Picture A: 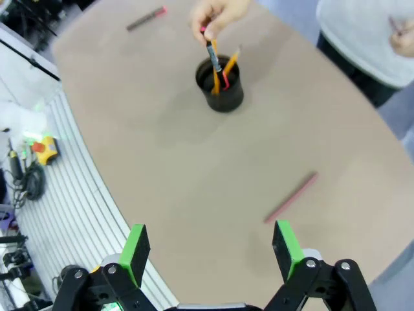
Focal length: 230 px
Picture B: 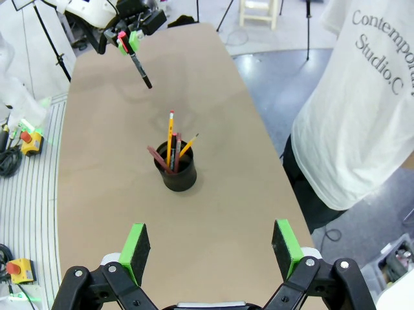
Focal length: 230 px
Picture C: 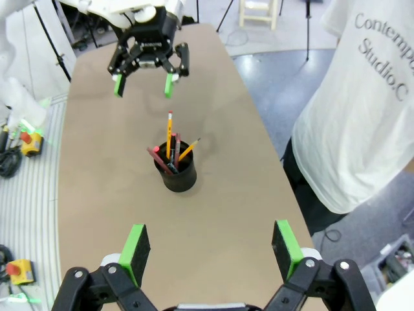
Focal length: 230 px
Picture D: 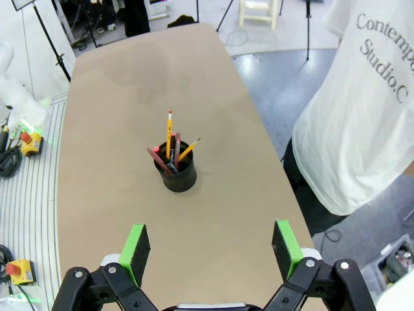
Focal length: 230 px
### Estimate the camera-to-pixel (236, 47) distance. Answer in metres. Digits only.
2.281

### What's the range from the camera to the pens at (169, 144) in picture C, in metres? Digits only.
0.475

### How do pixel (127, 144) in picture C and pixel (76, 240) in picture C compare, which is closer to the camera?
pixel (76, 240) in picture C

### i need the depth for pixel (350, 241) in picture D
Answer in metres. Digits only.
1.282

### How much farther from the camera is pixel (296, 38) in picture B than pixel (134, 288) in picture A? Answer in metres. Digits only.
2.283

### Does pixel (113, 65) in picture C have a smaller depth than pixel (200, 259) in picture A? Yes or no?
yes

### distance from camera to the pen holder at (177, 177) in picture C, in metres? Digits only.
0.480

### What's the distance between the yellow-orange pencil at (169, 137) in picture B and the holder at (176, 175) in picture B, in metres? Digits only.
0.079

